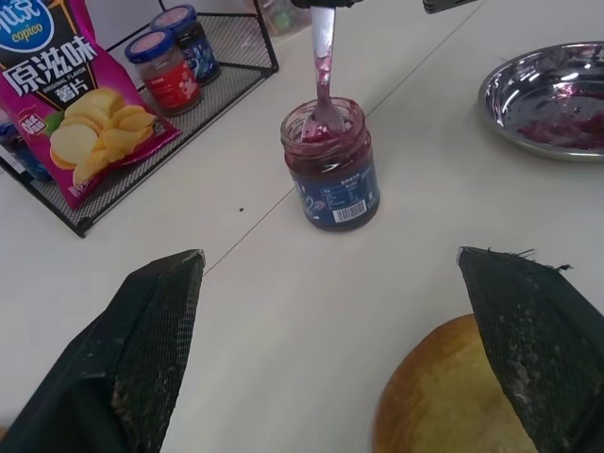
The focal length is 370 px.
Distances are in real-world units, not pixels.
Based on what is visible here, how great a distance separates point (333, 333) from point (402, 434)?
0.07 meters

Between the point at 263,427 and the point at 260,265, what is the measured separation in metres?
0.11

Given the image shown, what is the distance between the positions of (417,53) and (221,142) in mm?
237

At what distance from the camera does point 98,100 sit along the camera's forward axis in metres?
0.34

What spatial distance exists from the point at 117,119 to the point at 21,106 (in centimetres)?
7.5

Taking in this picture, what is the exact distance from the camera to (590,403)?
0.06 m

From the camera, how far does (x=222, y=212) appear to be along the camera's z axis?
1.064 ft

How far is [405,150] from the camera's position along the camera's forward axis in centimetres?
31.3

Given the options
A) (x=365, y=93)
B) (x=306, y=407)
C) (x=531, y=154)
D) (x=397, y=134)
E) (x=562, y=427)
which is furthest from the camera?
(x=365, y=93)

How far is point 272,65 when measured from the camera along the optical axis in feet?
1.54

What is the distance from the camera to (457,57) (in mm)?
385

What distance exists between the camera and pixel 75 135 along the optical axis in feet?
1.10

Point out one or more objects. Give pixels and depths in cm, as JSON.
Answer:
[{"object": "jam", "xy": [320, 130], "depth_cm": 22.6}, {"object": "spoon", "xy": [322, 66], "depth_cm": 21.8}]

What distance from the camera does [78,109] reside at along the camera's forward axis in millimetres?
330

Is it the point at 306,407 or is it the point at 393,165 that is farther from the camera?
the point at 393,165

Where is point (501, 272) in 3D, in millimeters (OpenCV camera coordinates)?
(43, 10, 81)

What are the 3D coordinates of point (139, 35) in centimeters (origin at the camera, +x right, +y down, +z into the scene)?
(-23.9, -28.1, 53.8)

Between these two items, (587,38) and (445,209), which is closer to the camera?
(445,209)
